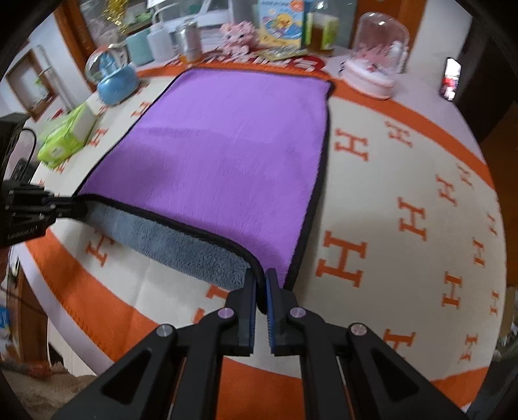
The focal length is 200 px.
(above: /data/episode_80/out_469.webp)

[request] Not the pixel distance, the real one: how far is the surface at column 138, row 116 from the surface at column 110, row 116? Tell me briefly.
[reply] About 0.105 metres, straight-line.
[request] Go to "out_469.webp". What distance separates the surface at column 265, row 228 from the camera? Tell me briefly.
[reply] About 0.181 metres from the camera.
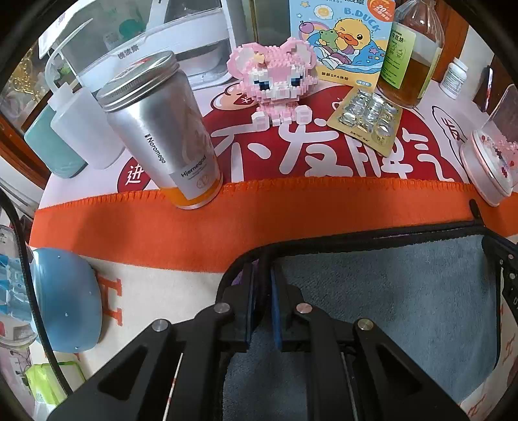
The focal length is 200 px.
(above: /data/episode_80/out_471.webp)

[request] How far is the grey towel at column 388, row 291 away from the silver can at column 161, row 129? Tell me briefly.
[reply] I'd say 0.173 metres.
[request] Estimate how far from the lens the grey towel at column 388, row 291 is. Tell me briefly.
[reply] 0.109 metres or so.
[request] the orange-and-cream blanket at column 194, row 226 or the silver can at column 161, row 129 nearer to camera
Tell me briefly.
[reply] The silver can is closest.
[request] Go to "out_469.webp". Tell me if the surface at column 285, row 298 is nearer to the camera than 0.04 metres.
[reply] no
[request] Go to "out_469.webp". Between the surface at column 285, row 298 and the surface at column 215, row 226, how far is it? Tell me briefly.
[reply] I'd say 0.111 metres.
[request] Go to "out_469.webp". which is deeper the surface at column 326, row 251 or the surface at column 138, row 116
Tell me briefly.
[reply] The surface at column 138, row 116 is further.
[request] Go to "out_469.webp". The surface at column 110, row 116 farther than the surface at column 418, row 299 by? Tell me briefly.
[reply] The surface at column 110, row 116 is farther by 0.127 metres.
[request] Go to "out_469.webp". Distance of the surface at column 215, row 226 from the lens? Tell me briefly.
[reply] Approximately 0.183 metres.
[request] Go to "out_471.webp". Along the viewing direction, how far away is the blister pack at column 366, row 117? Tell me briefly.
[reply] Roughly 0.175 metres.
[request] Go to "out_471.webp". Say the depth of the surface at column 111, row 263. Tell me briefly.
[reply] Roughly 0.147 metres from the viewpoint.
